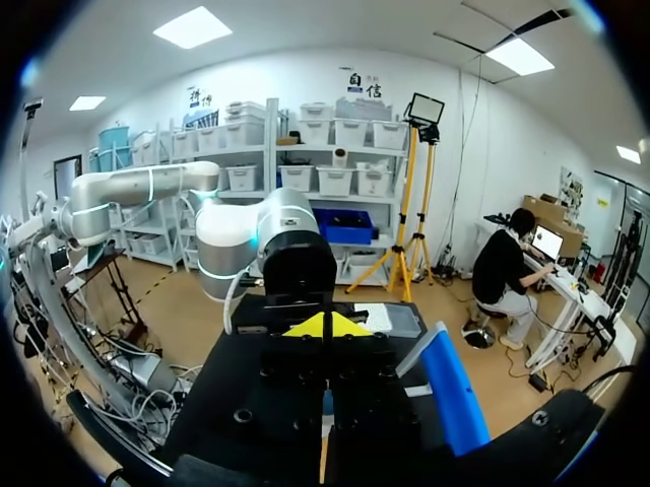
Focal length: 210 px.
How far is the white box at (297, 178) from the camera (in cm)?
179.6
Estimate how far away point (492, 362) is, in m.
1.12
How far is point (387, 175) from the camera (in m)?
1.67
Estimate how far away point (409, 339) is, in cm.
60.5
